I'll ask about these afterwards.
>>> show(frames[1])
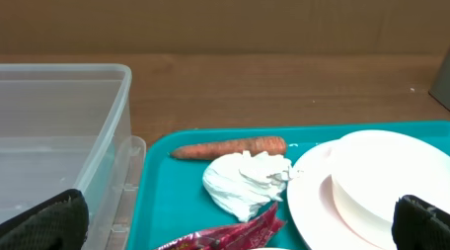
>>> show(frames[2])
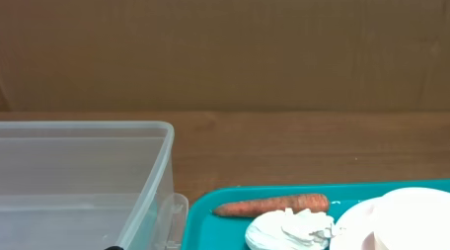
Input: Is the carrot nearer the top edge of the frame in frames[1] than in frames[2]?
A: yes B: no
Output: A: yes
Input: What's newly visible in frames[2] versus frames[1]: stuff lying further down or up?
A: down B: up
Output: B: up
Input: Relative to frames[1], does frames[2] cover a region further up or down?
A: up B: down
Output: A: up
